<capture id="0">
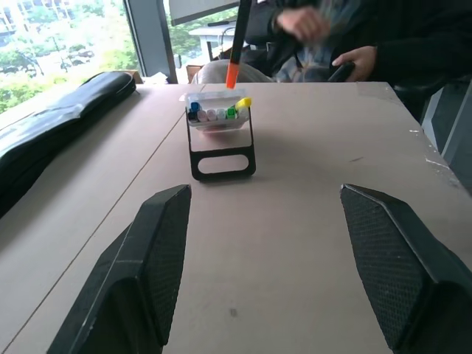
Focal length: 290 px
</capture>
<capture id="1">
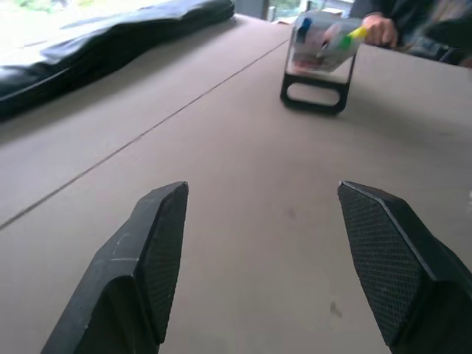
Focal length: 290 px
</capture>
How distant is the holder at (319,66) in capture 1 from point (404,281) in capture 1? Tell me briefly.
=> They're about 32.9 centimetres apart.
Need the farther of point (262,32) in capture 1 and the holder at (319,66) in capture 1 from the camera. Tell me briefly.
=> I'd go with point (262,32) in capture 1.
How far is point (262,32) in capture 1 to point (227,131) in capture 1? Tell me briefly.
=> My estimate is 42.9 centimetres.
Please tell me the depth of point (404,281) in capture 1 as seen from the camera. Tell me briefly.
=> Roughly 6.4 centimetres.
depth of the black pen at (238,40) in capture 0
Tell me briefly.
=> Depth: 28.7 centimetres.
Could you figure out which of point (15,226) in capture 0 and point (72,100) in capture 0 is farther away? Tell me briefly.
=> Point (72,100) in capture 0.
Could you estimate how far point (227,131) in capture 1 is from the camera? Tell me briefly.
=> Close to 30.4 centimetres.
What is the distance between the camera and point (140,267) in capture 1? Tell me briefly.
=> The camera is 6.0 centimetres from point (140,267) in capture 1.
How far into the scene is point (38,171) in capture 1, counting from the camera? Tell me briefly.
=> Its depth is about 23.5 centimetres.
